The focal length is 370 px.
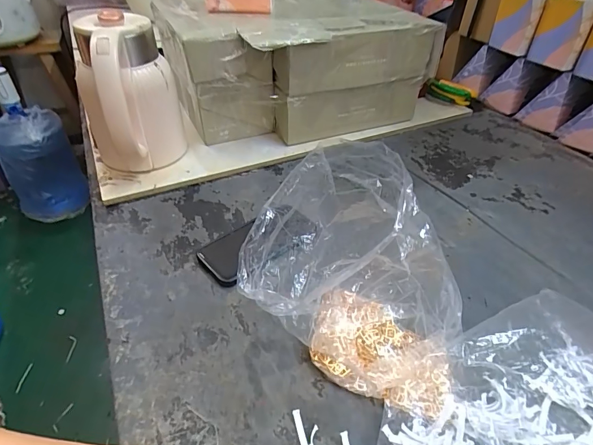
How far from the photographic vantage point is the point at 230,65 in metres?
0.637

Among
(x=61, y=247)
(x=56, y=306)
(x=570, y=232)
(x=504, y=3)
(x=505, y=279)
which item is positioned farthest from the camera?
(x=61, y=247)

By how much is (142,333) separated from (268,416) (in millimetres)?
175

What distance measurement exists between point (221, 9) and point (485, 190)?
0.611 metres

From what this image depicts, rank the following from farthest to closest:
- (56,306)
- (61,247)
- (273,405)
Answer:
(61,247) → (56,306) → (273,405)

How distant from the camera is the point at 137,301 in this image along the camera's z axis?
458mm

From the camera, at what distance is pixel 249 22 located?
692 millimetres

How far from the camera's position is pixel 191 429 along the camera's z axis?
0.347 metres

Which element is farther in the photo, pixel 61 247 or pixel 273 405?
pixel 61 247

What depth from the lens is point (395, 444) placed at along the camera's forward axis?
0.335m

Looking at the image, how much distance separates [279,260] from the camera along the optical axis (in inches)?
13.05

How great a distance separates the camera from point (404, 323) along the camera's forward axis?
0.424m

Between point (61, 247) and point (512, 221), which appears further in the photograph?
point (61, 247)

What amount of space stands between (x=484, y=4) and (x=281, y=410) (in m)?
0.880

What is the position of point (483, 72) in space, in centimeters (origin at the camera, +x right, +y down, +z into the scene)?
(44.1, -35.4, 86.5)

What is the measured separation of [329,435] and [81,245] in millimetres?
1664

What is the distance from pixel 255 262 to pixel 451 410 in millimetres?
235

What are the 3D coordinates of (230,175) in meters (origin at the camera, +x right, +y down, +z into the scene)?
(-0.118, -0.085, 0.659)

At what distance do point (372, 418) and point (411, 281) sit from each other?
0.554 feet

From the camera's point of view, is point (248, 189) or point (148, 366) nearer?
point (148, 366)

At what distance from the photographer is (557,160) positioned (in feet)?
2.332

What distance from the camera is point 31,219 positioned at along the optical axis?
1.684m

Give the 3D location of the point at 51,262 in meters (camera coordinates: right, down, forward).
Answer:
(-1.020, 0.164, 1.543)
